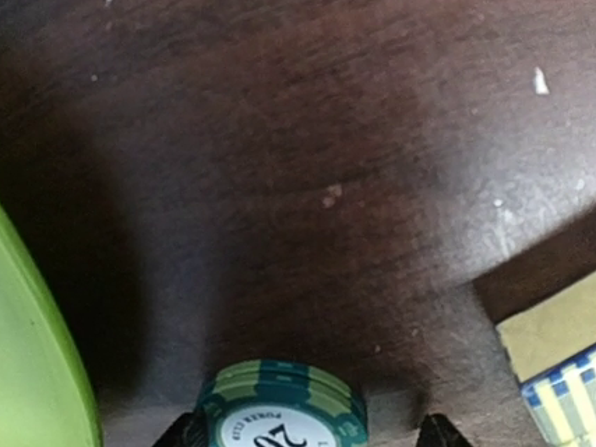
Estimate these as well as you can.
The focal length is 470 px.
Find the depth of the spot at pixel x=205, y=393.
Approximately 0.096 m.
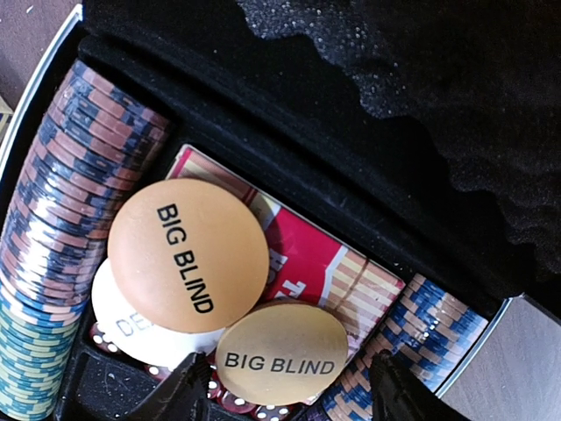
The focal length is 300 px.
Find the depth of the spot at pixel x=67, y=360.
Approximately 0.089 m.
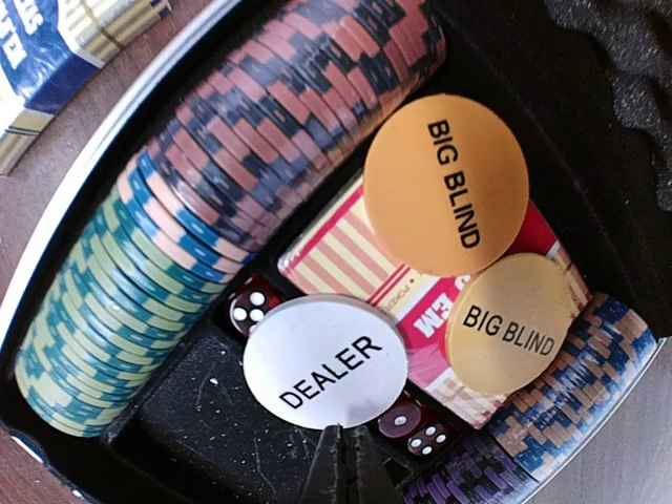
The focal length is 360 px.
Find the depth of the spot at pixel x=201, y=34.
Approximately 0.070 m.
